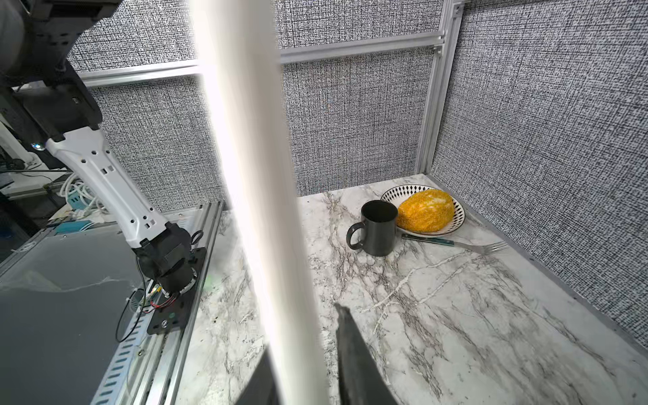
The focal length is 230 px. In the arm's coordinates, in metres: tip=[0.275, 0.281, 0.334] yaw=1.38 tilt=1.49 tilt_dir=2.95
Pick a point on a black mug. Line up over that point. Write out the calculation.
Black mug: at (376, 224)
Spot straight below the gripper: below the image
Error right in the image ≈ 0.114 m
Error up in the image ≈ 0.331 m
Image right, in the arm's axes = (cos(yaw), sin(yaw)) = (cos(1.38), sin(1.38)) = (0.190, 0.982)
Image up, in the arm's axes = (-sin(yaw), cos(yaw)) = (-0.982, 0.190)
Move = error right × image right + error up × image up = 0.114 × (0.190, 0.982) + 0.331 × (-0.982, 0.190) = (-0.303, 0.175) m
New position = tip + move = (0.275, 0.281) + (-0.303, 0.175) = (-0.028, 0.456) m
Distance to move = √((-0.303)² + 0.175²) = 0.350 m
Lined up already (within 0.02 m)? 0.350 ≥ 0.02, so no
